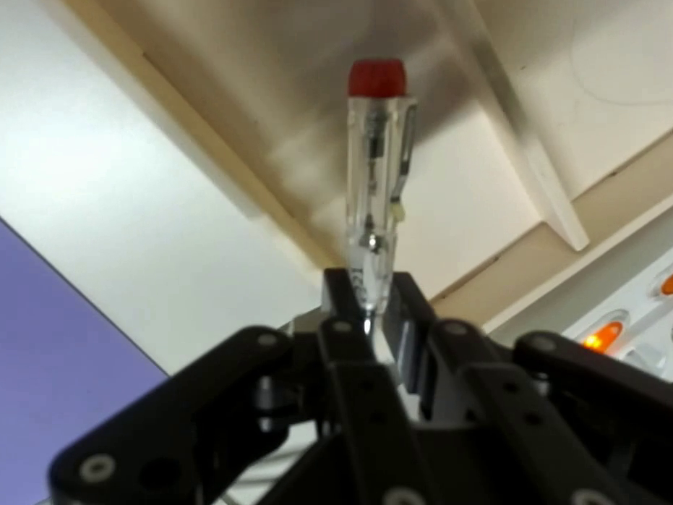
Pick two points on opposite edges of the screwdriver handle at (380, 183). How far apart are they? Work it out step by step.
Real size ≈ 7.5 cm
Edges: (378, 317), (382, 59)
Apparent size = √((382 − 378)² + (317 − 59)²) = 258 px
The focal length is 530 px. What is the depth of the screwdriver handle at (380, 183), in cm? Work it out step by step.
Depth = focal length × real size / apparent size = 530 × 7.5 / 258 = 15.4 cm
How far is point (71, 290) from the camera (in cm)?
22.0
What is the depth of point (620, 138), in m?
0.216
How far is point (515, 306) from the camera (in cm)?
21.1
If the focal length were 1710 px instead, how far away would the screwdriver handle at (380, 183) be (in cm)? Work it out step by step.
Depth = focal length × real size / apparent size = 1710 × 7.5 / 258 = 49.7 cm
